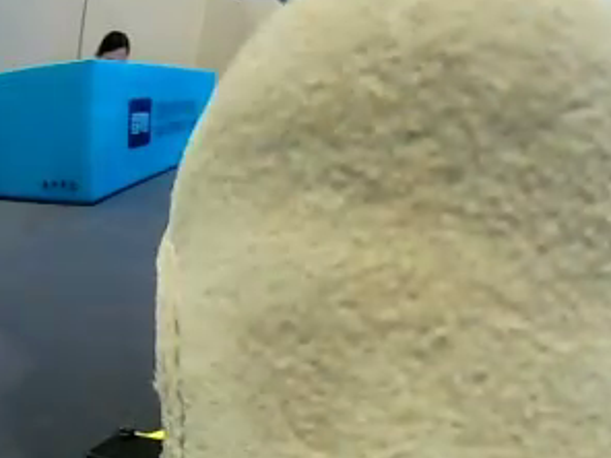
depth separation the point at (48, 176) to the point at (77, 7) - 162 centimeters.
estimated depth of the point at (155, 430) - 14 centimeters.
the point at (71, 36) z-depth - 206 centimeters.
range to the point at (576, 423) - 4 centimeters.
the point at (104, 378) camera distance - 16 centimeters.
the point at (430, 69) distance to camera - 4 centimeters.
range the point at (155, 430) to the point at (104, 378) - 4 centimeters.
